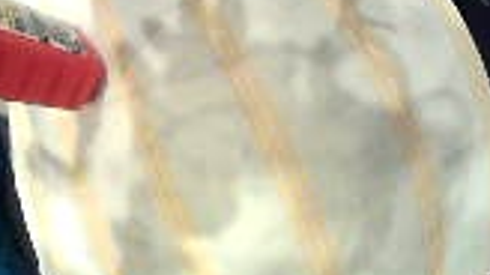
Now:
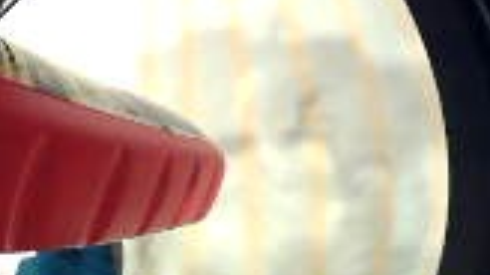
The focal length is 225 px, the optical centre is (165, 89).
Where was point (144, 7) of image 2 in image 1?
out of view
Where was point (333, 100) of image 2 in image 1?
out of view
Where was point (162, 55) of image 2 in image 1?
out of view
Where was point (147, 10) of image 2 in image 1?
out of view
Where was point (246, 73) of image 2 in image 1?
out of view
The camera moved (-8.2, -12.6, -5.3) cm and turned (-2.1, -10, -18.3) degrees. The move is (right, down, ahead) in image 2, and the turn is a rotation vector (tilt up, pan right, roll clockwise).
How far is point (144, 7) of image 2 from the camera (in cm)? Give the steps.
Same point in image 1: out of view, so can't triangulate
Depth ≈ 35.8 cm
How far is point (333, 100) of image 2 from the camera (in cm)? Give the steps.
Same point in image 1: out of view, so can't triangulate
Depth ≈ 18.9 cm
